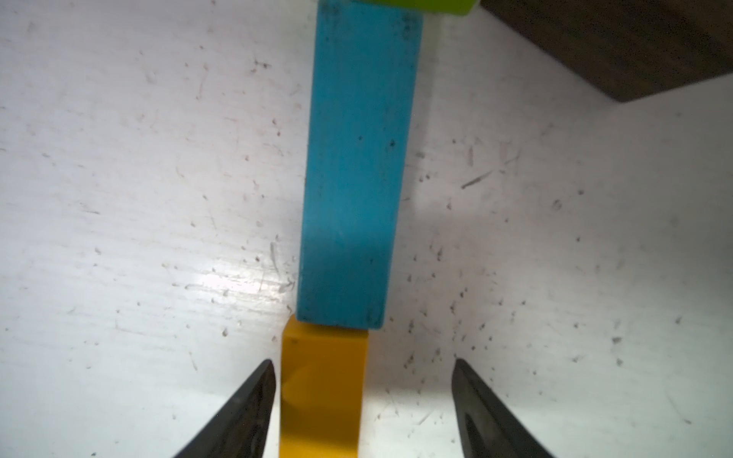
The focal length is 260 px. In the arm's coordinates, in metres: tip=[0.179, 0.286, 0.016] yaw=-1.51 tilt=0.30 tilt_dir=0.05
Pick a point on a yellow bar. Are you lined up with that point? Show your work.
Yellow bar: pixel (323, 397)
Going straight down, the gripper lands at: (366, 373)
Error right in the picture ≈ -0.014 m
Error up in the picture ≈ -0.003 m
Picture right, in the arm's axes = (cos(yaw), sin(yaw)) = (cos(-1.51), sin(-1.51)) = (0.061, -0.998)
Picture up, in the arm's axes = (-sin(yaw), cos(yaw)) = (0.998, 0.061)
Move = error right × picture right + error up × picture up = -0.014 × (0.061, -0.998) + (-0.003) × (0.998, 0.061) = (-0.004, 0.014) m
New position = tip + move = (0.179, 0.286) + (-0.004, 0.014) = (0.175, 0.300) m
Length of the move = √((-0.004)² + 0.014²) = 0.015 m
Lined up (within 0.02 m)? 0.015 < 0.02, so yes
